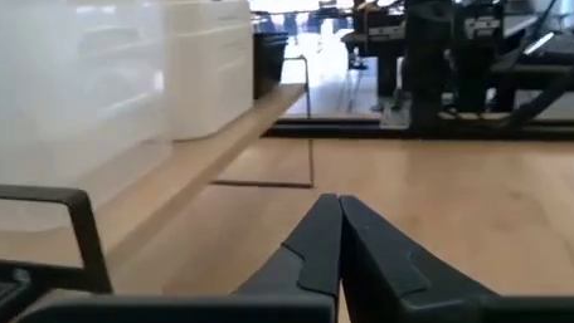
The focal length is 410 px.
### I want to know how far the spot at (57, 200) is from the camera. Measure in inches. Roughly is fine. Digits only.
7

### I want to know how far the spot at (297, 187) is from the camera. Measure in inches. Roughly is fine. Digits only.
23

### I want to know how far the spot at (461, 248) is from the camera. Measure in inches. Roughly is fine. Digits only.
16

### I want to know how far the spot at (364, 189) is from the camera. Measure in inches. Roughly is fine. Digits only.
22

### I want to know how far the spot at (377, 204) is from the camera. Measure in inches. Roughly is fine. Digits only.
20

